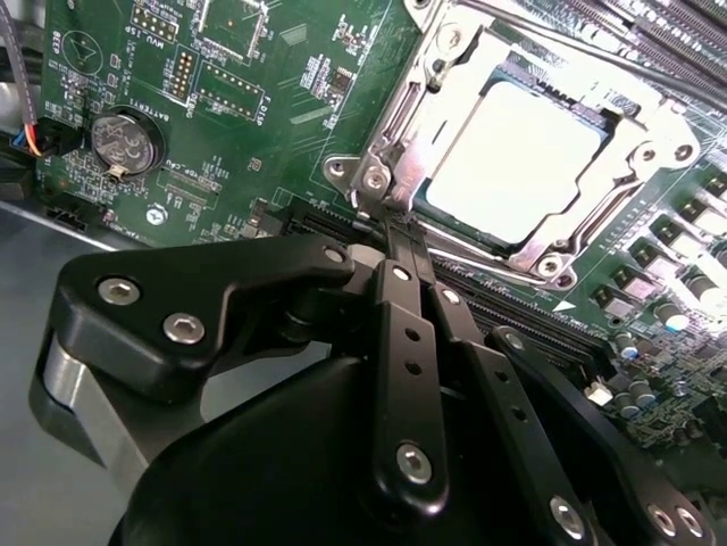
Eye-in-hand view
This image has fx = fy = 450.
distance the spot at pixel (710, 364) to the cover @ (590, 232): 0.095 metres.
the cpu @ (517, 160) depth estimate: 0.137 metres.
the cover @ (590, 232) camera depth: 0.152 metres.
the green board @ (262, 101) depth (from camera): 0.140 metres.
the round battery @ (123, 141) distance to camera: 0.145 metres.
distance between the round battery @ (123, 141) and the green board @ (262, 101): 0.048 metres.
